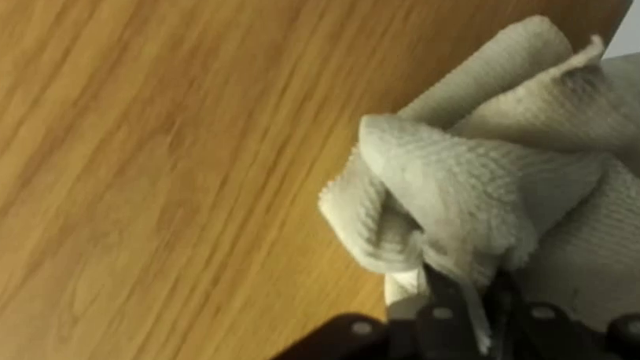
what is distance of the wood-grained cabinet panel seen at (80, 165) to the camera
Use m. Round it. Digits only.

0.17

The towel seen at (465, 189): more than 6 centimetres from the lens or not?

Yes

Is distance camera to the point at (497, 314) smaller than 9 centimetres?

No

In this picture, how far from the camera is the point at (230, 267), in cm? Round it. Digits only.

18

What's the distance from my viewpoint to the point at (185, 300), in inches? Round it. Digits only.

7

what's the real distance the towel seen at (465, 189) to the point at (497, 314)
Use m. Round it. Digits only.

0.03

